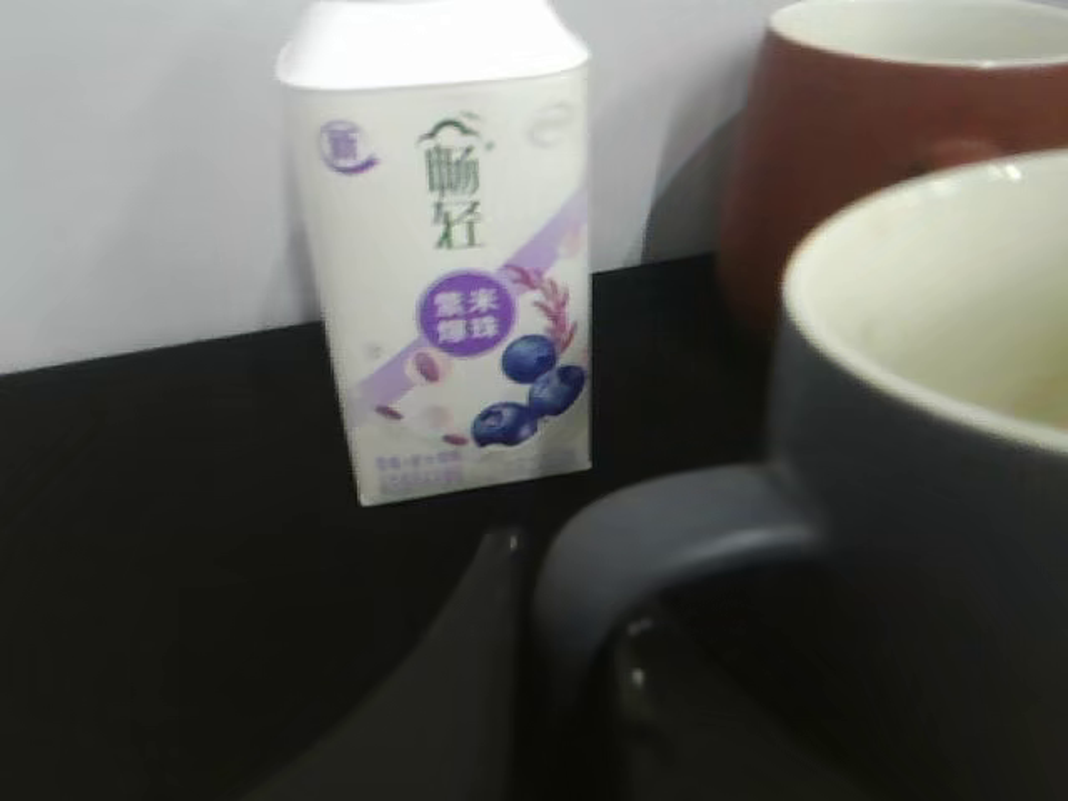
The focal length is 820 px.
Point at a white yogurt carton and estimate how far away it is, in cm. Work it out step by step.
Position in the image: (443, 252)
Edges: (312, 259), (588, 213)
Size in pixels = sqrt((588 - 312)^2 + (259 - 213)^2) = 280 px
True size ≈ 5.4 cm
Distance = focal length * true size / size in pixels = 820 * 5.4 / 280 = 15.8 cm
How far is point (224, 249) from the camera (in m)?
0.232
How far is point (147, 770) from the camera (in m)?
0.131
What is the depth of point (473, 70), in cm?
14.0
